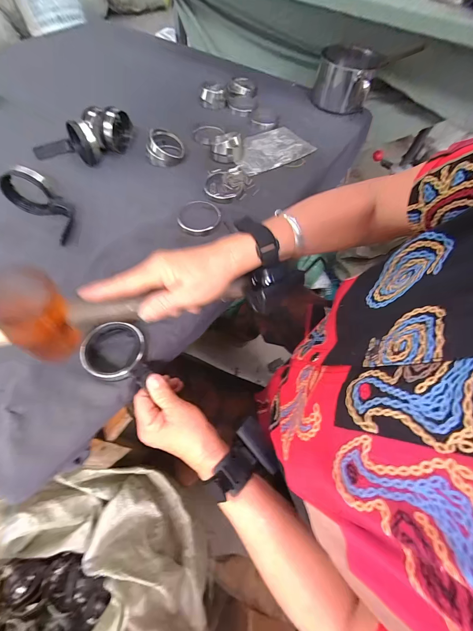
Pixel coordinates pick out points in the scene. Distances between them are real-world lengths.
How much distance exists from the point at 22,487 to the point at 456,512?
0.361 metres

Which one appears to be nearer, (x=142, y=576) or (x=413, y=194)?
(x=413, y=194)

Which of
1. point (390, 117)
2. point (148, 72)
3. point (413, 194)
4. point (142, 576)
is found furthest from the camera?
point (148, 72)

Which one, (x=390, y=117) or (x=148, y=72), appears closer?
(x=390, y=117)

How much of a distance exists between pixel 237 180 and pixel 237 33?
583mm

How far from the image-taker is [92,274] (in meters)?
0.405

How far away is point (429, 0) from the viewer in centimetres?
54.3

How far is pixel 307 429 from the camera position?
9.41 inches

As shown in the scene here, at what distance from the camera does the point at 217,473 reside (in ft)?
0.951

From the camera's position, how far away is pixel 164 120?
1.043 meters

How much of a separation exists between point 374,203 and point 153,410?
1.136 feet

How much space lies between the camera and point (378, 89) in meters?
0.681

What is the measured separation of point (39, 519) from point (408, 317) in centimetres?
58.6

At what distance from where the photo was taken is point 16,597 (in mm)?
511

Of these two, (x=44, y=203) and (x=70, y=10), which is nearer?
(x=44, y=203)

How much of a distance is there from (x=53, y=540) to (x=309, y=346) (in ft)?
1.806

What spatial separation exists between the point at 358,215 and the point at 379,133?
60.6cm

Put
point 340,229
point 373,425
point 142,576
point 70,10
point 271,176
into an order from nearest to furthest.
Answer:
point 373,425 < point 340,229 < point 142,576 < point 271,176 < point 70,10

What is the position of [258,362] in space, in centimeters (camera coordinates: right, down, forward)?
(6.8, 14.8, 84.7)

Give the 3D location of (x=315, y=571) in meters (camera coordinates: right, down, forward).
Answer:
(0.074, 0.238, 0.252)

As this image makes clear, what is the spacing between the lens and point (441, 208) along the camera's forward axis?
0.797 feet

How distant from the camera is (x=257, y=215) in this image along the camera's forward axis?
0.493 m

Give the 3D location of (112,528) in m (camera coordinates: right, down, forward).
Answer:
(-0.212, 0.365, 0.465)
